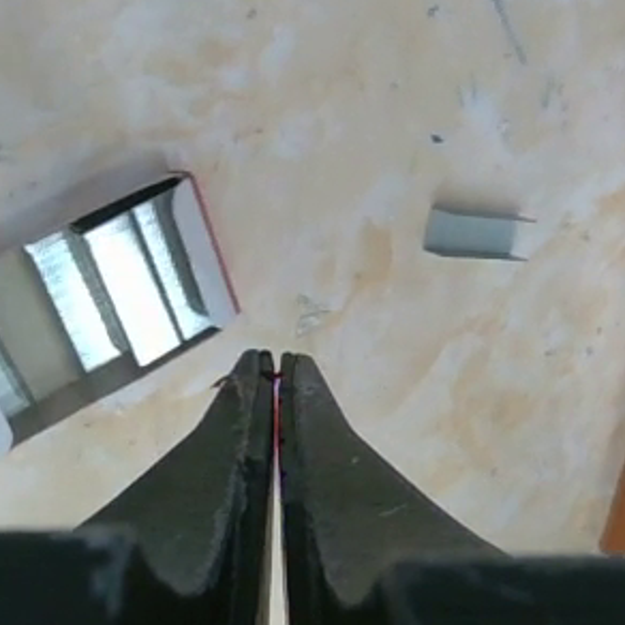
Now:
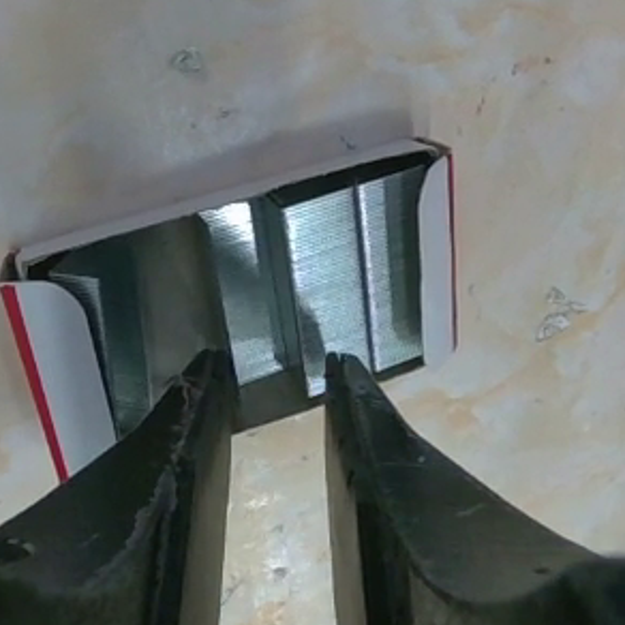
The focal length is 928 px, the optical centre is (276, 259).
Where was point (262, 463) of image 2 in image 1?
[100, 450]
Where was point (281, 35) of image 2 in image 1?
[63, 129]
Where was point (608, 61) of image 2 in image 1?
[303, 127]
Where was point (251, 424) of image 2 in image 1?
[82, 412]
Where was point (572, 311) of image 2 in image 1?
[320, 312]
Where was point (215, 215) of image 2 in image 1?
[32, 253]
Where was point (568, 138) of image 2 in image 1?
[285, 183]
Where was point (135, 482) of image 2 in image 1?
on the gripper
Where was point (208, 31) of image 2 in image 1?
[12, 130]
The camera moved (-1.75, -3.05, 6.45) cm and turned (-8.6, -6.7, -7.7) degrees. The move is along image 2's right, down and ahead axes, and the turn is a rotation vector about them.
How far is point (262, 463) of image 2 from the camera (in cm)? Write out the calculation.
Same point in image 1: (100, 450)
Lens distortion: small
With the camera's turn undone = (100, 450) rotated by (8.6, 6.7, 7.7) degrees = (199, 289)
Disparity in y = 289 - 463 = -174 px
Pixels from centre = 289 - 259 = 30 px
Depth = (focal length * move down - pixels from centre * move ahead) / disparity = (928 * (-3.05) - 30 * 6.45) / (-174) = (-2830.4 - 193.5) / (-174) = -3023.9 / (-174) = 17.4 cm
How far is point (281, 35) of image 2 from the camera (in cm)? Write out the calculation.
Same point in image 1: (63, 129)
Lens distortion: small
With the camera's turn undone = (63, 129) rotated by (8.6, 6.7, 7.7) degrees = (198, -34)
Disparity in x = 198 - 281 = -83 px
Pixels from centre = 198 - 276 = -78 px
Depth = (focal length * move right - pixels from centre * move ahead) / disparity = (928 * (-1.75) - (-78) * 6.45) / (-83) = (-1624 - (-503.1)) / (-83) = -1120.9 / (-83) = 13.5 cm
